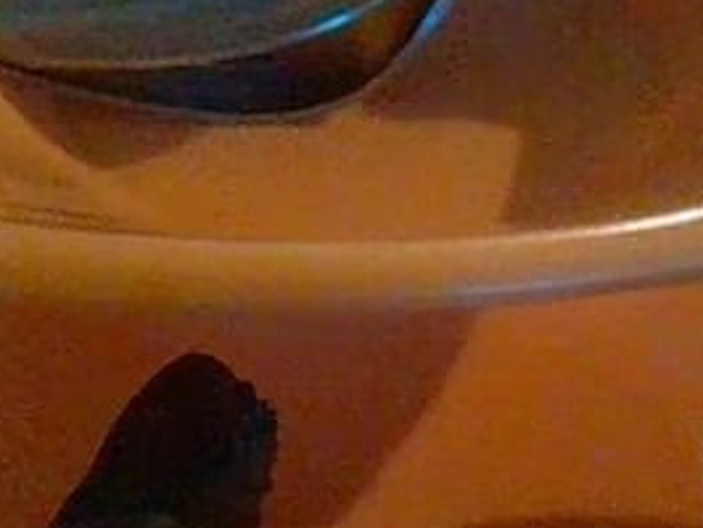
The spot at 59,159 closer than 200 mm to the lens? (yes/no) yes
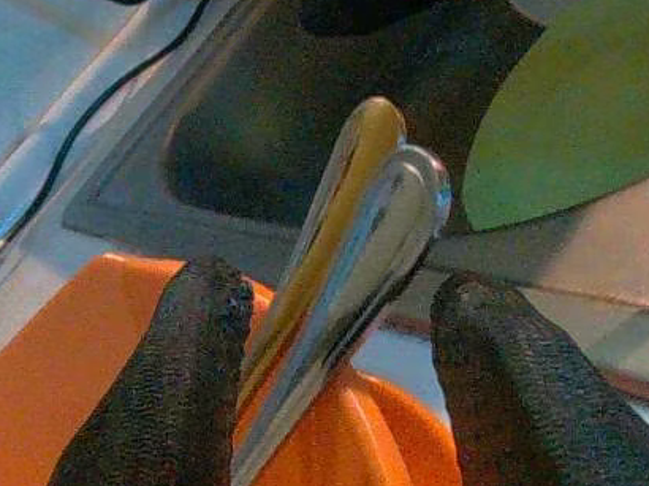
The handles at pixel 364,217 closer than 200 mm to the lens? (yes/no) yes
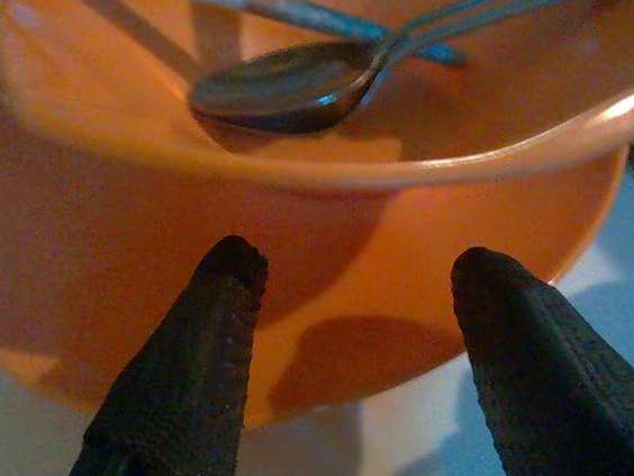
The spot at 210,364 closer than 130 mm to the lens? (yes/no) yes
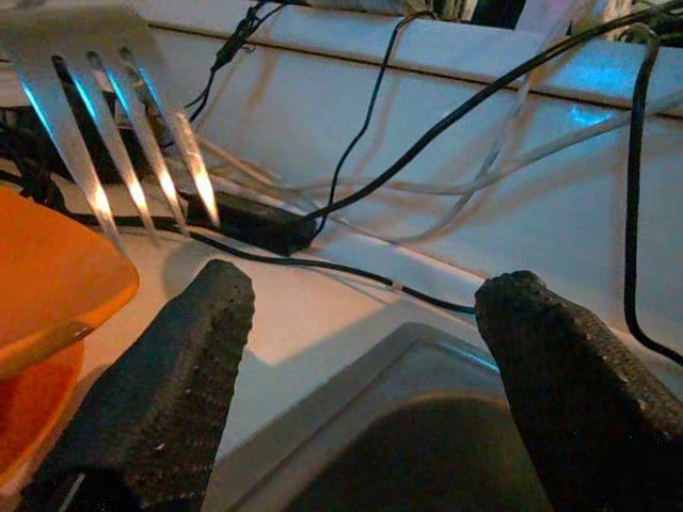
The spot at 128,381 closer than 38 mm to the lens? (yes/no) no
